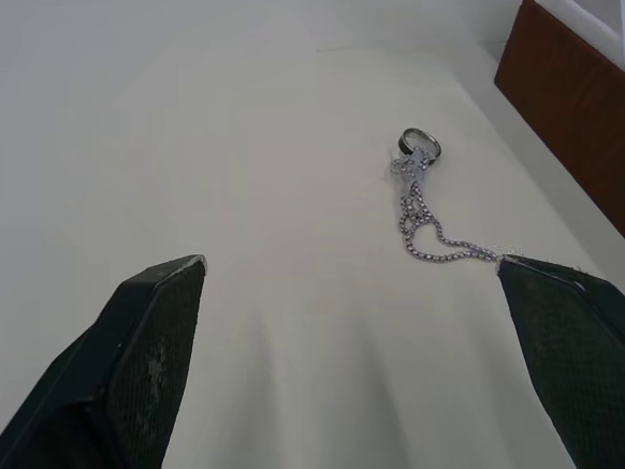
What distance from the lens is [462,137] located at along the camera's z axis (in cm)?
23.0

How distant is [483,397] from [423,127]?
5.92 inches

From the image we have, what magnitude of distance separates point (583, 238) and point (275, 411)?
0.487ft

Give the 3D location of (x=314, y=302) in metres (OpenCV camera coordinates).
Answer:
(0.001, 0.026, 0.163)

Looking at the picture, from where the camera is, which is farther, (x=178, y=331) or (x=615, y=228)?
(x=615, y=228)

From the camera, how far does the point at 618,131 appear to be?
0.574 ft

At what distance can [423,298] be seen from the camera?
6.43 inches

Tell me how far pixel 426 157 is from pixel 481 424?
12.6cm

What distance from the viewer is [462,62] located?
283 millimetres

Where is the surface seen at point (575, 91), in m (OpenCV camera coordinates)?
(0.124, -0.067, 0.196)

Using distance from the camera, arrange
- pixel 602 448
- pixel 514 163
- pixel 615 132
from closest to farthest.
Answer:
pixel 602 448 → pixel 615 132 → pixel 514 163

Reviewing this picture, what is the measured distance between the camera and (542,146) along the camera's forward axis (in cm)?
22.4

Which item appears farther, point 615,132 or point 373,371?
point 615,132

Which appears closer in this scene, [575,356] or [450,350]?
[575,356]

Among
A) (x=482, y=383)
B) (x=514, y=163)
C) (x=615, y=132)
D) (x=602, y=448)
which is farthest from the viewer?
(x=514, y=163)

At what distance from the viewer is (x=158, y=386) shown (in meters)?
0.072

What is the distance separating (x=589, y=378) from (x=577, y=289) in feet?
0.048

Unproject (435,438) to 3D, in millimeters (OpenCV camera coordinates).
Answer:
(38, 62, 129)

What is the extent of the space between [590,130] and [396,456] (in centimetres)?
16.5

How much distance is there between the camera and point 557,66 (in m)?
0.205

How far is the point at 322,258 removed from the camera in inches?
6.96

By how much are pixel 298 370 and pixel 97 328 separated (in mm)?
90

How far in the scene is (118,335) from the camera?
6.4 cm
